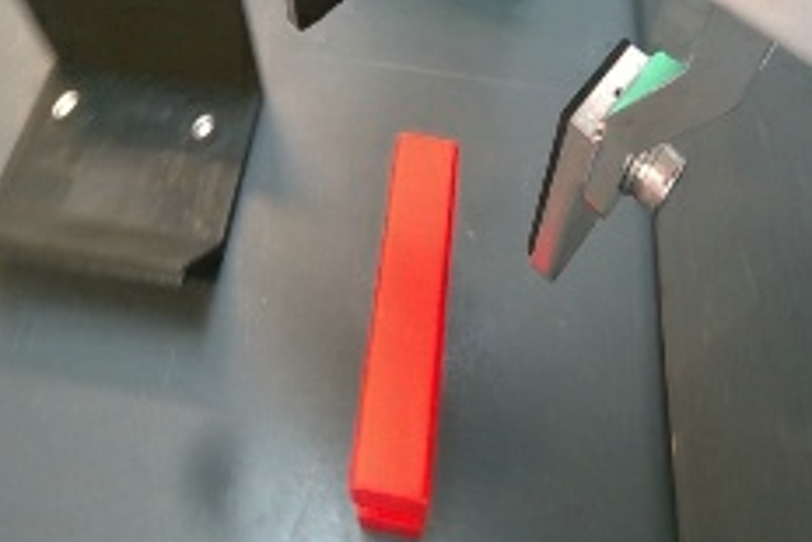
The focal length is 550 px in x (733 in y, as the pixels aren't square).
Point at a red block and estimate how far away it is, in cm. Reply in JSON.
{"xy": [393, 466], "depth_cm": 16.4}
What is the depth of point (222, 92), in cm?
29.2
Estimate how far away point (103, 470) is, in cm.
22.3
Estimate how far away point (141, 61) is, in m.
0.289
